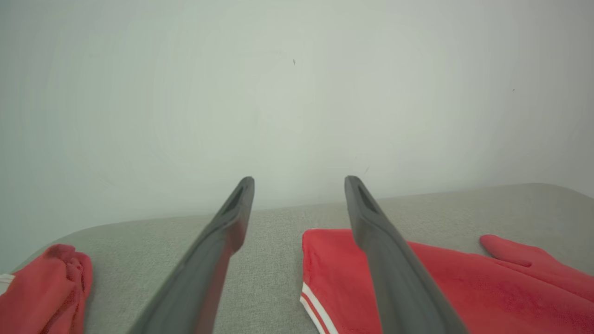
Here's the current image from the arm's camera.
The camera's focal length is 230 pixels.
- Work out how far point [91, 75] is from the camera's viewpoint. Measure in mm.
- around 415 mm
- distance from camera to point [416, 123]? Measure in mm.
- around 553 mm
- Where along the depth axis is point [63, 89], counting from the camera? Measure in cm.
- around 41.5 cm
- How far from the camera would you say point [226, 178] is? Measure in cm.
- around 53.0 cm
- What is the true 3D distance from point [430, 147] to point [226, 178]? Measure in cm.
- around 52.9 cm
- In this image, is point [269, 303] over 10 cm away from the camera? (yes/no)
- yes
